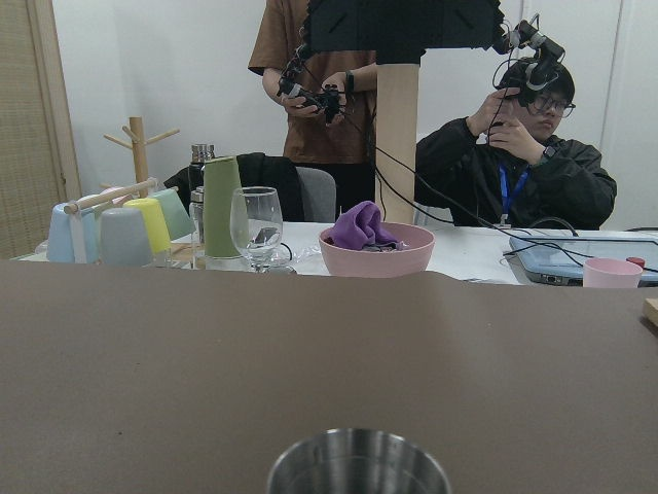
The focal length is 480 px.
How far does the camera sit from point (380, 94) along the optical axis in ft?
3.615

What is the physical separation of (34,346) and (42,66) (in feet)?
5.389

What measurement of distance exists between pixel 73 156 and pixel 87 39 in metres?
0.831

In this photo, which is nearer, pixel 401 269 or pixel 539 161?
pixel 401 269

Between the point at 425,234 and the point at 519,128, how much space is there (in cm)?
48.0

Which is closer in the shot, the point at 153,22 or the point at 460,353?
the point at 460,353

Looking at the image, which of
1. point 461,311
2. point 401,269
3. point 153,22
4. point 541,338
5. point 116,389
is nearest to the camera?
point 116,389

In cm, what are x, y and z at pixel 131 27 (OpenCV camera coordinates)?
(-100.2, -112.2, 240.6)

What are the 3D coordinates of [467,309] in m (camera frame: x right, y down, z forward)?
(0.145, 0.063, 0.503)

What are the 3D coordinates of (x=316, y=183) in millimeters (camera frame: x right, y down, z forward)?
(-40, -193, 1400)

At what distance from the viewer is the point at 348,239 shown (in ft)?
2.570

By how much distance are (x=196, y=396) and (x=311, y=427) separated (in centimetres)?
9.4

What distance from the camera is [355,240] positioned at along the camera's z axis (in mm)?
784

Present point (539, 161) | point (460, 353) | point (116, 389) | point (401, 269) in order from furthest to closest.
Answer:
1. point (539, 161)
2. point (401, 269)
3. point (460, 353)
4. point (116, 389)

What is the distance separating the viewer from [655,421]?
0.325m

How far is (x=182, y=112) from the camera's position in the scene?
2.501m

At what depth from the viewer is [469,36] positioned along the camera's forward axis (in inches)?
41.15

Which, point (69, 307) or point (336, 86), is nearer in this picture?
point (69, 307)

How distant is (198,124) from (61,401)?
234.2cm

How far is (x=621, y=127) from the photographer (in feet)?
7.389

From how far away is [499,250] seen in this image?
1053 millimetres

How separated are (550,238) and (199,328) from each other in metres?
0.827

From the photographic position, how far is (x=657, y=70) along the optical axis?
2.167 meters
